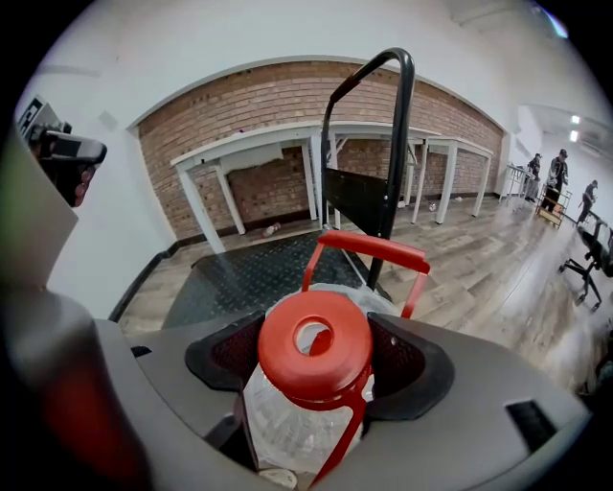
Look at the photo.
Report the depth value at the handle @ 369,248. around 116mm
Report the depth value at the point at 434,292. around 583mm
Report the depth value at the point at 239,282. around 578mm
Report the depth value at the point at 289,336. around 67mm
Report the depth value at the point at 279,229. around 1325mm
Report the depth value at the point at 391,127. around 598mm
